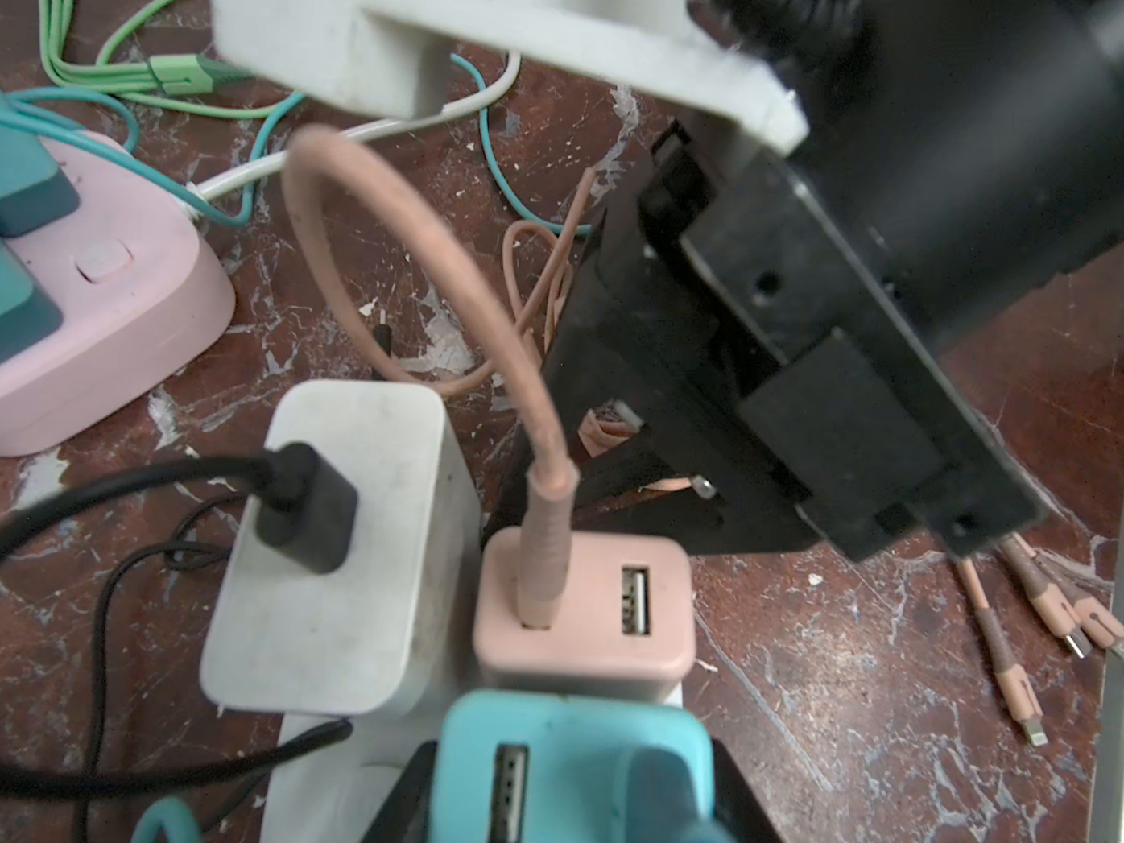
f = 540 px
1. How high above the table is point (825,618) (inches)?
0.0 in
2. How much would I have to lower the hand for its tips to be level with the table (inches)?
2.8 in
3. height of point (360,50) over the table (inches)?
5.0 in
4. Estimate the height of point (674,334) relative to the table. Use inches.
4.3 in
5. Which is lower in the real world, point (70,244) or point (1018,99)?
Point (70,244)
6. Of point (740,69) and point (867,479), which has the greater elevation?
Point (740,69)
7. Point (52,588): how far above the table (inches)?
0.0 in
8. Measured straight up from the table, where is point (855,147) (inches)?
5.0 in
